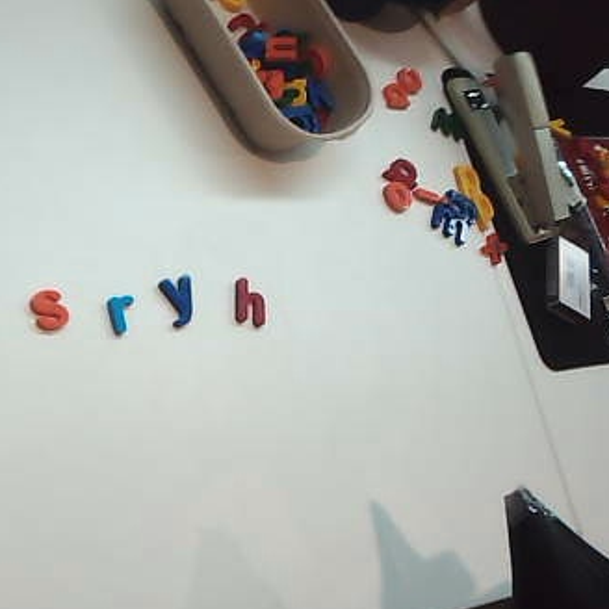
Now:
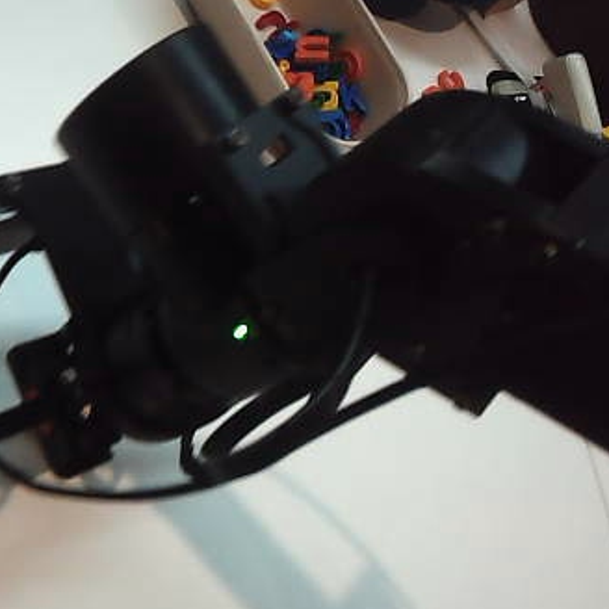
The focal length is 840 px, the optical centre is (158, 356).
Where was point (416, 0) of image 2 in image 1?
[375, 3]
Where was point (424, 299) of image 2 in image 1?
moved
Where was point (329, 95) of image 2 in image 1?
[298, 92]
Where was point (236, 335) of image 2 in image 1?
moved
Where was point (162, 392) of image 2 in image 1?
moved
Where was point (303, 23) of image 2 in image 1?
[271, 24]
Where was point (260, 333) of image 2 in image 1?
moved
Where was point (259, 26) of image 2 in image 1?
[231, 28]
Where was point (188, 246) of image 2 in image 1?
moved
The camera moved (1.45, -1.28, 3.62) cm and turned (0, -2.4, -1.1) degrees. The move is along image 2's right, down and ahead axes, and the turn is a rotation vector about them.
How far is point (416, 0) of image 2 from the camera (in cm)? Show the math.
Match in image 1: (375, 3)
Lens distortion: small
With the camera's turn undone = (375, 3) rotated by (0, 2.4, 1.1) degrees = (420, 3)
Parallax in x = 420 − 416 = 4 px, too small to triangulate
Depth by eye ≈ 66.3 cm
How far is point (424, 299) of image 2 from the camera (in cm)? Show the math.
Match in image 1: it moved, so can't triangulate
Depth by eye ≈ 21.0 cm
